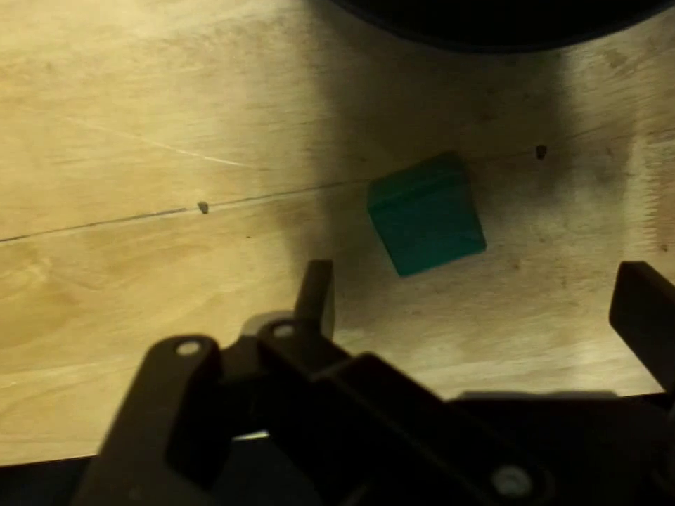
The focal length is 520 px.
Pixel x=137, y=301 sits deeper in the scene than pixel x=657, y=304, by 129 mm.
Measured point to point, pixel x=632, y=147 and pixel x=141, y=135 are 200 mm apart.
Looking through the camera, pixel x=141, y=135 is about 222 mm away.
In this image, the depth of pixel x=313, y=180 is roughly 222 mm.
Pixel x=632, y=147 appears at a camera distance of 197 mm.
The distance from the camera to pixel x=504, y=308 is 237 mm.
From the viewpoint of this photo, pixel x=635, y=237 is 213 mm away.
